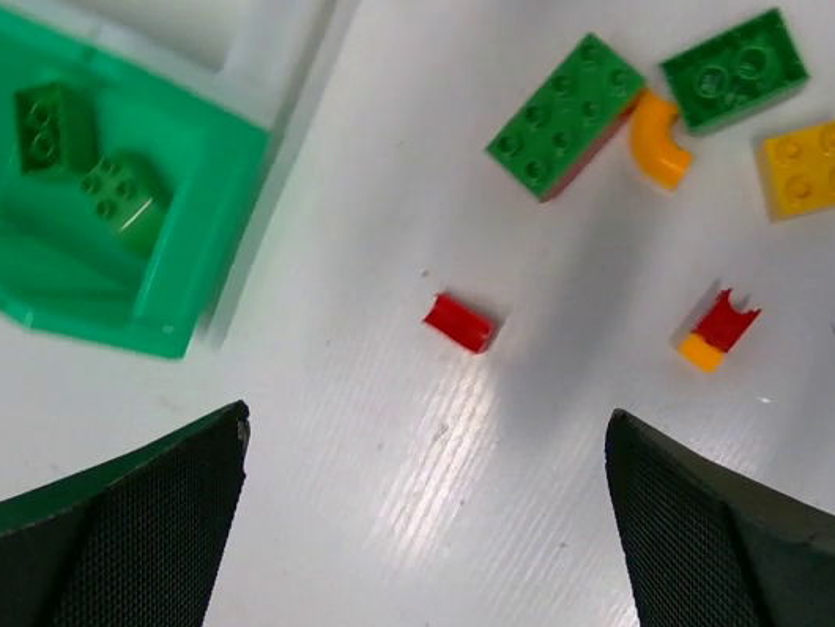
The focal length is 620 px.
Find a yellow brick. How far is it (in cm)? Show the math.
Position in the image: (813, 174)
Edges: (802, 130), (822, 208)
Apparent span = √((822 - 802)² + (208 - 130)²) = 81 px
True span ≈ 3.1 cm
Depth = focal length × true span / apparent span = 620 × 3.1 / 81 = 23.7 cm
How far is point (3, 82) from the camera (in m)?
0.332
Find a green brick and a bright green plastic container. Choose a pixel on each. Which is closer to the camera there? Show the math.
Green brick: at (742, 71), depth ≈ 24.2 cm
Bright green plastic container: at (32, 249), depth ≈ 33.3 cm
Depths: 24.2 < 33.3
Closer to the camera: green brick
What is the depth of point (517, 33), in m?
0.284
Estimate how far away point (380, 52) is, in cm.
30.1
